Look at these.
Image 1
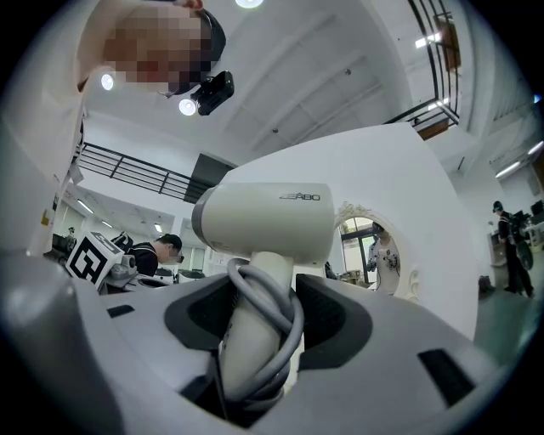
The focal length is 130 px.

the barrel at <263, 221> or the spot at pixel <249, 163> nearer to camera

barrel at <263, 221>

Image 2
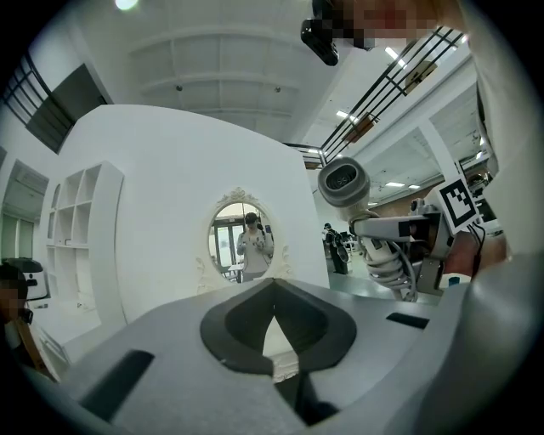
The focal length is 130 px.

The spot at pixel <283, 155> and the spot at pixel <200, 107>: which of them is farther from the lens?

spot at pixel <200, 107>

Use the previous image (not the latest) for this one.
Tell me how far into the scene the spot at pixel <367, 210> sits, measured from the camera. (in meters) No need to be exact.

0.6

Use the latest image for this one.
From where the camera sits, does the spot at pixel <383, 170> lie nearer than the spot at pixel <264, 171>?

no

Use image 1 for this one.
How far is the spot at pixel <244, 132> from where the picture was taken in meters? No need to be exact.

4.4

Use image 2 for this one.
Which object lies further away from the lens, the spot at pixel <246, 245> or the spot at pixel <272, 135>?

spot at pixel <272, 135>

